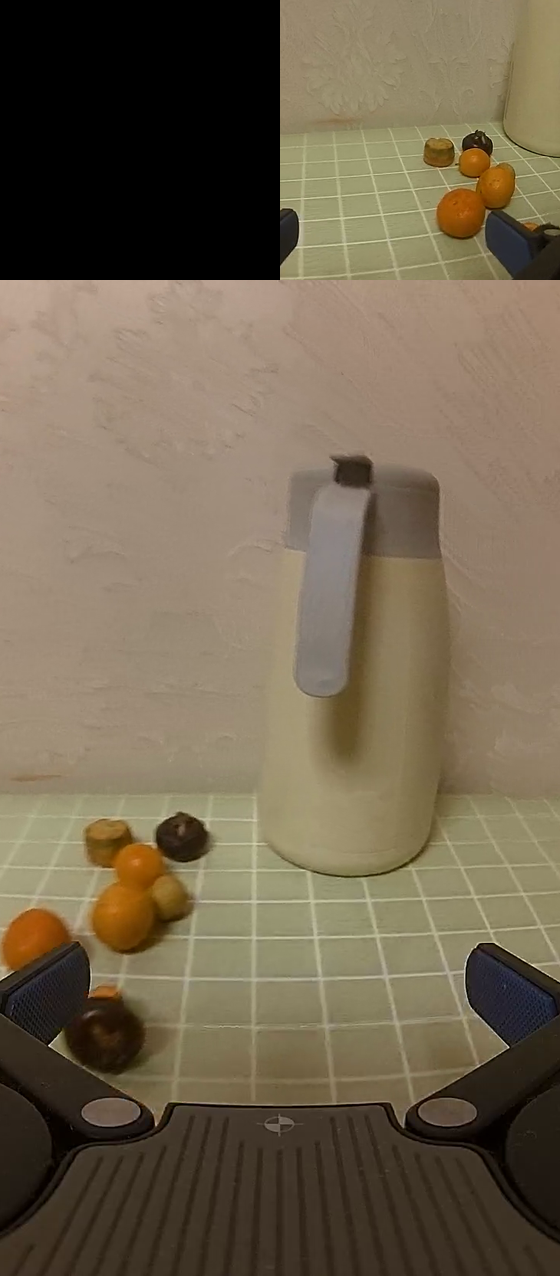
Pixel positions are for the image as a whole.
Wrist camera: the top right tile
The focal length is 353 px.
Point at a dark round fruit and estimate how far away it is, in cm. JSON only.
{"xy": [477, 141], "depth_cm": 41.0}
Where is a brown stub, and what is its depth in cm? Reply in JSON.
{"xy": [438, 151], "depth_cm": 38.9}
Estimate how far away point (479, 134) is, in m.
0.416
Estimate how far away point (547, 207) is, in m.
0.331
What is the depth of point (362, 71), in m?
0.464
